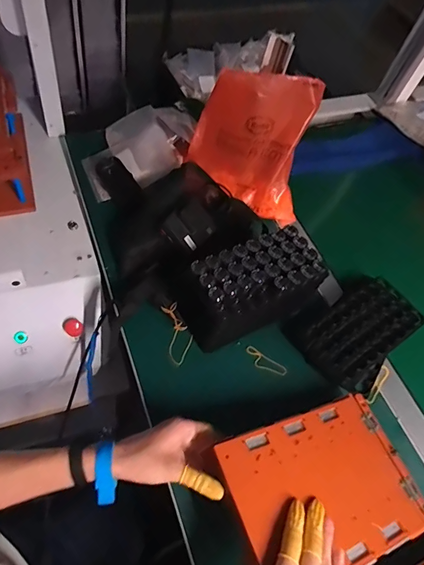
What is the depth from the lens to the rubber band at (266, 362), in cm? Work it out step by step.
Opposite edges: (245, 349), (285, 375)
Actual span across the line of sight ~ 7.5 cm
Span in pixels = sqrt((285 - 245)**2 + (375 - 349)**2) = 48 px
Focal length ~ 390 px
Distance = focal length * actual span / span in pixels = 390 * 7.5 / 48 = 60.9 cm
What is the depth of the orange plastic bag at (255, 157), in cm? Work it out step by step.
Opposite edges: (295, 75), (262, 218)
Actual span across the line of sight ~ 25.9 cm
Span in pixels = sqrt((295 - 262)**2 + (218 - 75)**2) = 147 px
Distance = focal length * actual span / span in pixels = 390 * 25.9 / 147 = 68.7 cm
